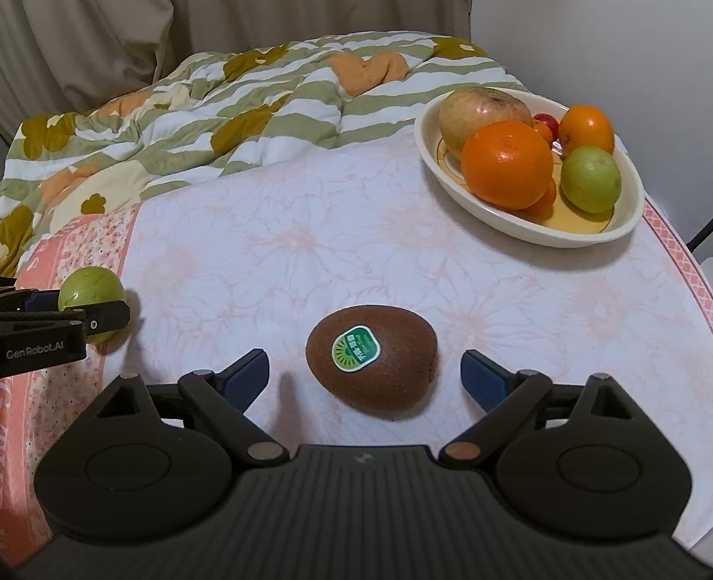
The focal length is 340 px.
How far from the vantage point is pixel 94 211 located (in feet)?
1.763

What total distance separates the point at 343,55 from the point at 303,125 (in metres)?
0.357

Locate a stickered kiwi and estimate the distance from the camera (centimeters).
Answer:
(372, 354), 14.1 centimeters

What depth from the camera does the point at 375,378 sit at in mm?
140

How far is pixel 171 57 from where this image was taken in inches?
35.18

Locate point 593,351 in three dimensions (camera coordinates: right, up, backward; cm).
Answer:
(14.5, -3.9, -16.7)

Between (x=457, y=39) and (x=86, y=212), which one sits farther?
(x=457, y=39)

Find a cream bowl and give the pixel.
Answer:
[515, 218]

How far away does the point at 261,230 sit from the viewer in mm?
236

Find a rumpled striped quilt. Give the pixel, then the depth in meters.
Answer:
(200, 127), 0.641 meters

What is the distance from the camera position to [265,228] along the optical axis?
9.35 inches

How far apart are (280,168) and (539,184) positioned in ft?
0.674

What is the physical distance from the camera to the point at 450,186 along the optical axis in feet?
0.657

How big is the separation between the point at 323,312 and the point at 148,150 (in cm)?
73.7

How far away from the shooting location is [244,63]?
84.8 centimetres

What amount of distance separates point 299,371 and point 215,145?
0.598 metres

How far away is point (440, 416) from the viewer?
16.2cm

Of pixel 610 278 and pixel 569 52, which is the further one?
pixel 569 52

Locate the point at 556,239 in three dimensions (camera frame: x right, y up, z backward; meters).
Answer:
(0.119, 0.029, -0.174)

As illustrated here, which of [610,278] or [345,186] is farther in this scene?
[345,186]
